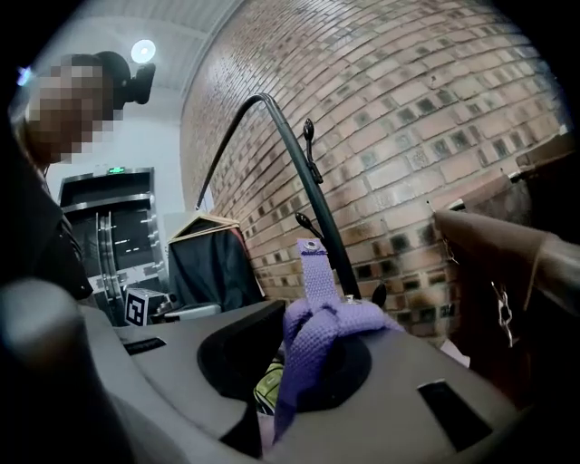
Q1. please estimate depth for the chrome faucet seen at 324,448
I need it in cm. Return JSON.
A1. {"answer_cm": null}

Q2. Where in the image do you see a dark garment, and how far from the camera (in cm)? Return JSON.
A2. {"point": [213, 262], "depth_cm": 70.5}

